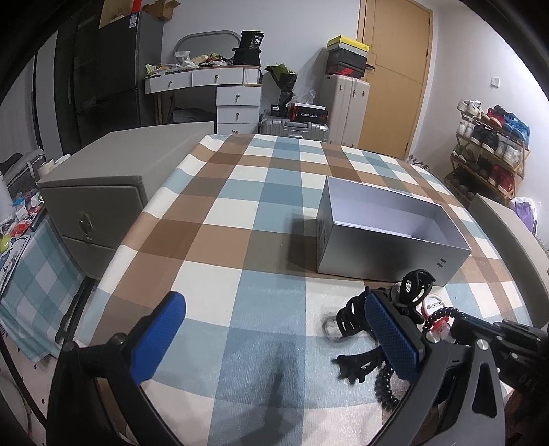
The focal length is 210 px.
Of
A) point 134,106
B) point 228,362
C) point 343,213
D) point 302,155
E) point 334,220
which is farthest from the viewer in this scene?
point 134,106

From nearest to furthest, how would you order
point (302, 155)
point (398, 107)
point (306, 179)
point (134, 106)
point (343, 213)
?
1. point (343, 213)
2. point (306, 179)
3. point (302, 155)
4. point (134, 106)
5. point (398, 107)

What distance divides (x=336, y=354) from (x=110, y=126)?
2.215 m

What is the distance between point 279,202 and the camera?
30.7 cm

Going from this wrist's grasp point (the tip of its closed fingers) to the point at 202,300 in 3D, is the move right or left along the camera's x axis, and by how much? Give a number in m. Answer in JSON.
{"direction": "left", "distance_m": 0.065}

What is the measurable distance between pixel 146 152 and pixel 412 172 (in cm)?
68.0

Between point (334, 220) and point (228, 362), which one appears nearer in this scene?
point (228, 362)

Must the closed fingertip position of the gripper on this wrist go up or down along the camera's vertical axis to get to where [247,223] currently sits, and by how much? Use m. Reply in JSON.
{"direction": "up", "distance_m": 0.049}

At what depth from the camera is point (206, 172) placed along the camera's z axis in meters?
0.365

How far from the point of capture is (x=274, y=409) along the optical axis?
11.1 cm

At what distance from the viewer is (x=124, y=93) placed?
3.674ft

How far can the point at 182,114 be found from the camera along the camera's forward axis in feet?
5.034

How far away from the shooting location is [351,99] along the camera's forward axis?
129.6cm

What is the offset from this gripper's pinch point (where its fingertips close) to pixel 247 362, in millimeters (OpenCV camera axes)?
(-21, 63, 8)

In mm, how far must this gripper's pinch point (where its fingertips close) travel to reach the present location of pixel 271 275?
76

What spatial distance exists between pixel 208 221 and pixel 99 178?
0.226m

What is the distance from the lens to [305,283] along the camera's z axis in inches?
7.93

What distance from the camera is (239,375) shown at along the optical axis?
129 millimetres

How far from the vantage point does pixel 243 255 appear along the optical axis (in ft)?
0.731

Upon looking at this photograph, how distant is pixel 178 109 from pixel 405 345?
6.928ft

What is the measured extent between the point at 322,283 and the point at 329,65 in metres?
1.977

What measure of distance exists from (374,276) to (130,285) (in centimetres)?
25.5

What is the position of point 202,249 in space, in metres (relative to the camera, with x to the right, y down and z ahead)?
(-0.080, 0.017, 0.223)

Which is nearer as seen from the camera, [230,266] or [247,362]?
[247,362]

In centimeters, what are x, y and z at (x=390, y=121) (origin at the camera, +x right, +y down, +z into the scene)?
(127.2, -124.5, 182.9)

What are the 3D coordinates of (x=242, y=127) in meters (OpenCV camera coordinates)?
(-0.259, -0.846, 1.509)

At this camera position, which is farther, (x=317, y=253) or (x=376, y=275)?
(x=317, y=253)
